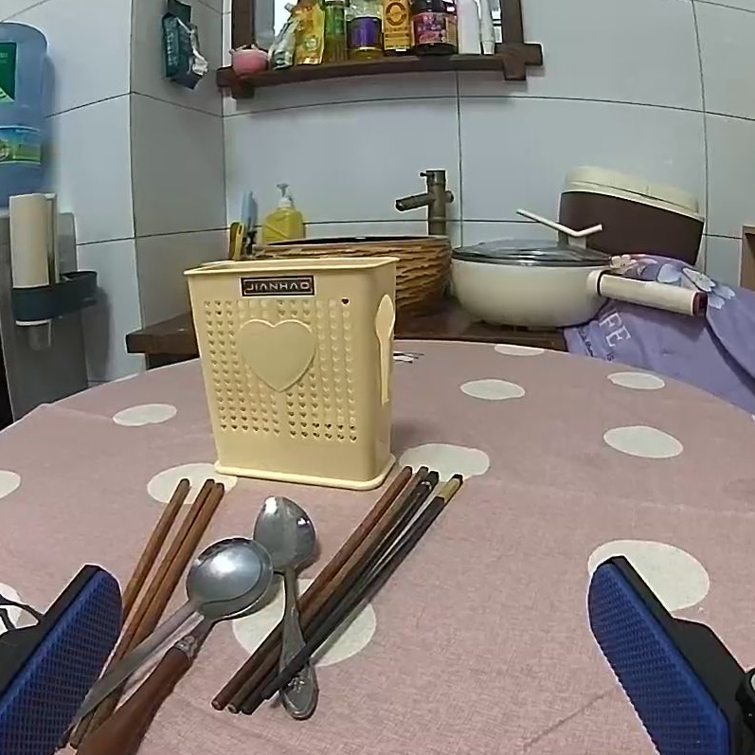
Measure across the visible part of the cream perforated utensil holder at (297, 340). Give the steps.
True span ≈ 13.5 cm
Edges: (204, 373), (389, 373)
Apparent span = 389 − 204 = 185 px
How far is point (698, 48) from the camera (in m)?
1.017
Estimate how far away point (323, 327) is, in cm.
37.5
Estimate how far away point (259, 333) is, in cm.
39.0
